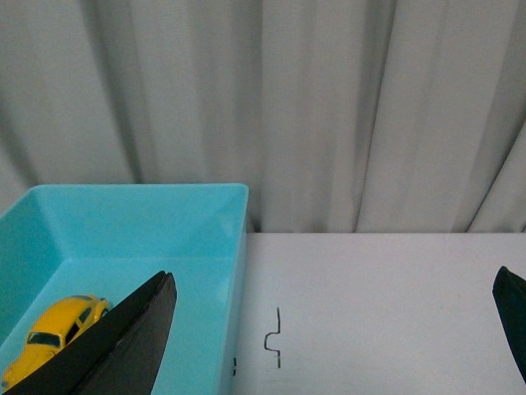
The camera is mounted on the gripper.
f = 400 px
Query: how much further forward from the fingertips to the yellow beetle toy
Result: ~0.162 meters
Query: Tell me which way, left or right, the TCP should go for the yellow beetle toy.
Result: left
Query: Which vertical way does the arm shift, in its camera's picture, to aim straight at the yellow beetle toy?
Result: down
